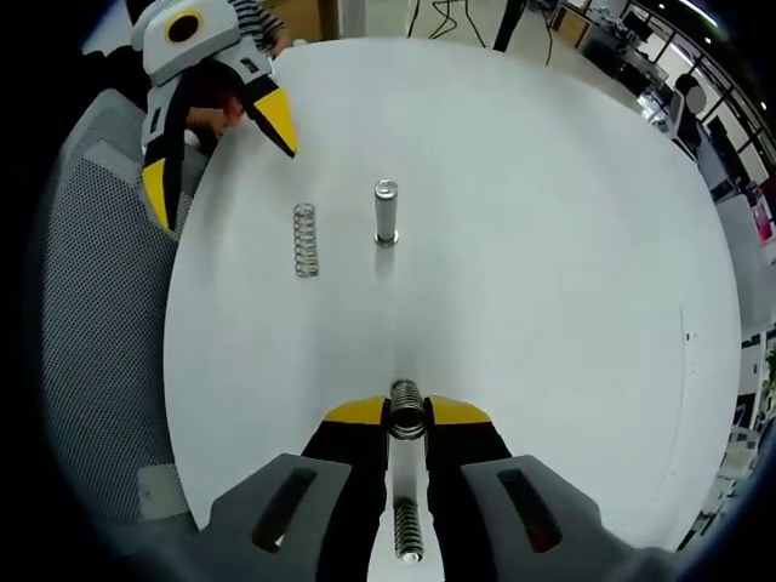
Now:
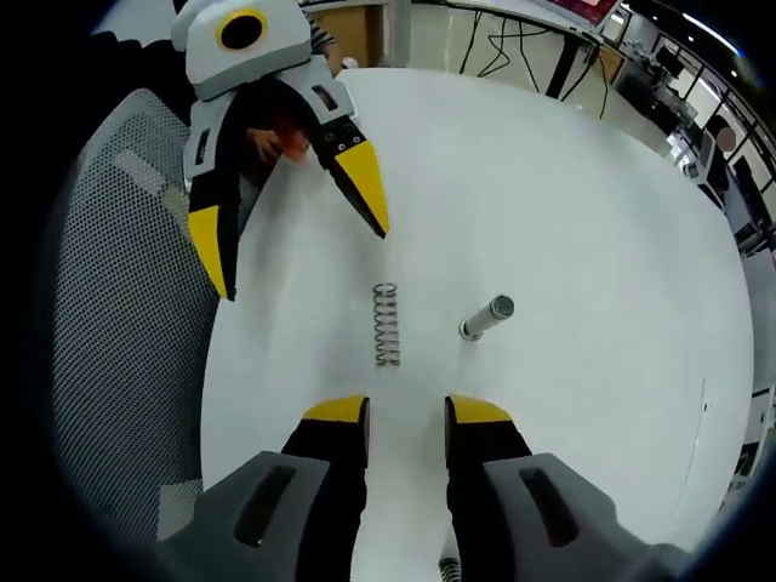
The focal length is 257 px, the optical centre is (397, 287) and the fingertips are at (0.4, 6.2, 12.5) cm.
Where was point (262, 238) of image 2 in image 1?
[211, 195]
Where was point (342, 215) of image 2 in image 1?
[276, 163]
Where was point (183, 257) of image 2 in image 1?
[151, 236]
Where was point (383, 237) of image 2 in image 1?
[293, 156]
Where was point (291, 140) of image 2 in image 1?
[229, 107]
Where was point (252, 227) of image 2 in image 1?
[203, 188]
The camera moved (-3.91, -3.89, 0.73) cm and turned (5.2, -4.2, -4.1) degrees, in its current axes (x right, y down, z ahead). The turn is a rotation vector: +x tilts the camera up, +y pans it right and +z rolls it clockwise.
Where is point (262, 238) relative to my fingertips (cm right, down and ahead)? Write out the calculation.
Same point in image 1: (211, 195)
Lens distortion: too large to triangulate
Depth by eye ≈ 19.5 cm
Right of the camera ≈ -11.5 cm
Down from the camera ≈ -4.2 cm
From the fingertips = (right, down, depth) - fingertips = (-11.5, -4.2, 19.5) - (0.4, 6.2, 12.5) = (-11.9, -10.4, 7.0) cm
Between the fingers? no
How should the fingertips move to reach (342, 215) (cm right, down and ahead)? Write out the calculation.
Same point in image 1: (276, 163)
Lens distortion: too large to triangulate
Depth by eye ≈ 20.0 cm
Right of the camera ≈ -4.5 cm
Down from the camera ≈ -5.8 cm
From the fingertips = (right, down, depth) - fingertips = (-4.5, -5.8, 20.0) - (0.4, 6.2, 12.5) = (-4.9, -12.0, 7.5) cm
Between the fingers? no
